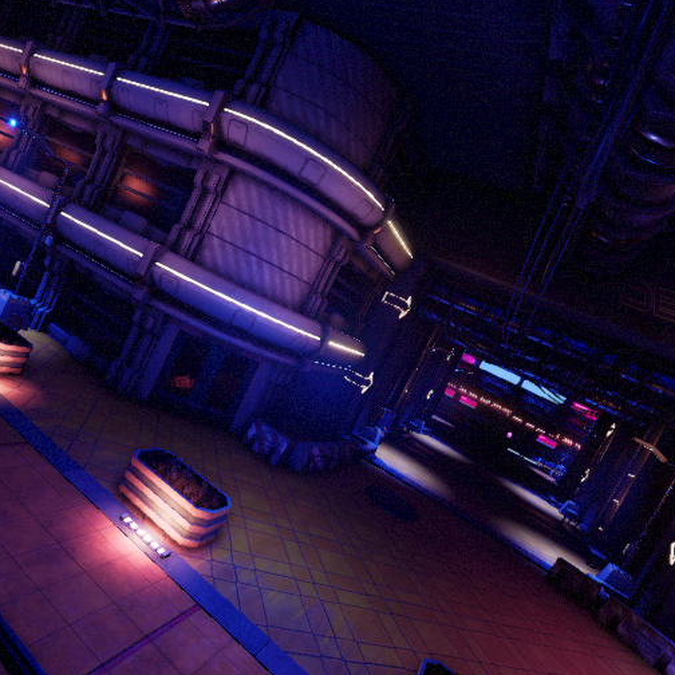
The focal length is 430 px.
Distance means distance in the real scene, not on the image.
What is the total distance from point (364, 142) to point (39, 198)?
11256mm

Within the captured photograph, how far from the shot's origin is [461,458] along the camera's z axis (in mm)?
31912

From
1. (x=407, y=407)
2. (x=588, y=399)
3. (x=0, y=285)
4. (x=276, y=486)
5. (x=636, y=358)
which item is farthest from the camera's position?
(x=407, y=407)

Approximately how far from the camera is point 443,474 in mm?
23887

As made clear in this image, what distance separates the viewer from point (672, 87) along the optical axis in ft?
23.7

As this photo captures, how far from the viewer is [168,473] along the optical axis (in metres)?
8.10

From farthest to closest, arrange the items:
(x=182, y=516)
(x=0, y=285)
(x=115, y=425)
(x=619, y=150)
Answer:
(x=0, y=285), (x=115, y=425), (x=619, y=150), (x=182, y=516)

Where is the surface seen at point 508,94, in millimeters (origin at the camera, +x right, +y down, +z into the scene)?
(4689, -6677, 12407)

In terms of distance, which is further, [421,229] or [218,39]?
[421,229]

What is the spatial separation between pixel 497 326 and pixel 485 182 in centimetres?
666

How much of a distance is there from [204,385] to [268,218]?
571 cm

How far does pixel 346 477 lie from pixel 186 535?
8803 millimetres

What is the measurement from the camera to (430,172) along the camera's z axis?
1938 centimetres

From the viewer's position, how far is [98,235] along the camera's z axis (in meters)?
13.3

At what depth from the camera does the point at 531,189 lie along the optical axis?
55.2ft

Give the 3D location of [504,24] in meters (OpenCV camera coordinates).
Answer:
(3.76, -7.08, 10.28)

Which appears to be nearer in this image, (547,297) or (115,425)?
(115,425)

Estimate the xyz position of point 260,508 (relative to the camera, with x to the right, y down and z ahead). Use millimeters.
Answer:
(-1930, 4270, 10393)

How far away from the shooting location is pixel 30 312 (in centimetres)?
1511

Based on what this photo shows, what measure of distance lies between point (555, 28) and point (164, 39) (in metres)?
13.3

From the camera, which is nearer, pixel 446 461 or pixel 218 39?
pixel 218 39

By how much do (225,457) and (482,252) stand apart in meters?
12.7

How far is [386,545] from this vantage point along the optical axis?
11754mm
